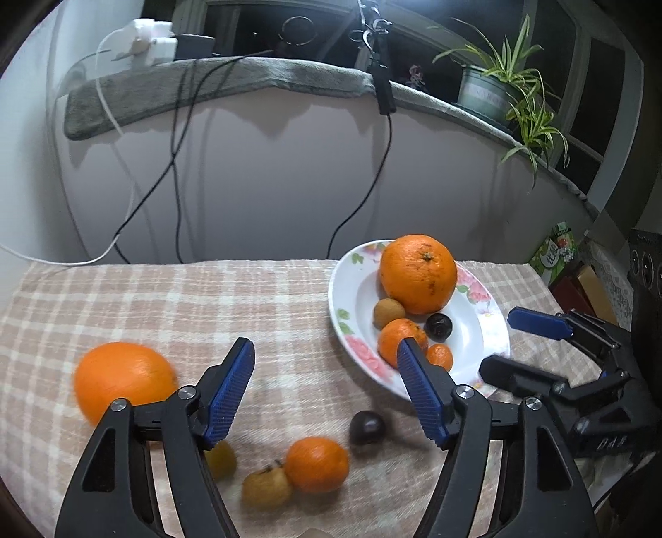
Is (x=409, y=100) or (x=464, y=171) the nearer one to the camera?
(x=409, y=100)

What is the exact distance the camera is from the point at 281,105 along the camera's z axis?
0.261m

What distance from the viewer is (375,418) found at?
0.465 ft

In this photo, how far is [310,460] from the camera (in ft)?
0.348

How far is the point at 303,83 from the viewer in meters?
0.237

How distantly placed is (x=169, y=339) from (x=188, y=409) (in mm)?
128

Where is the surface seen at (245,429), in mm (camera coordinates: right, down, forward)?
(-51, 98, 135)

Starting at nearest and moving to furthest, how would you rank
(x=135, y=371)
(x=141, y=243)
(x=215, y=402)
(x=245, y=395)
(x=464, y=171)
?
(x=215, y=402), (x=135, y=371), (x=245, y=395), (x=141, y=243), (x=464, y=171)

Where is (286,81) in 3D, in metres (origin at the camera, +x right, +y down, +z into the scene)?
(-0.045, -0.218, 0.224)

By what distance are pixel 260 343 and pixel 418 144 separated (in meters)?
0.348

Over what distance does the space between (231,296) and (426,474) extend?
0.210 meters

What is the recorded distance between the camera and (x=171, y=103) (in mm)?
211

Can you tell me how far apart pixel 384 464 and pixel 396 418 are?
0.037 meters

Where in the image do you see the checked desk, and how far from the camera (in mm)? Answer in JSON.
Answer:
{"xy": [186, 298], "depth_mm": 194}

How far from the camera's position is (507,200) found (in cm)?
45.0

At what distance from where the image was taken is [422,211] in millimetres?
432

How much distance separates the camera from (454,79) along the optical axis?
76.3cm

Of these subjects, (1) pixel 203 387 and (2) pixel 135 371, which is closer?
(1) pixel 203 387
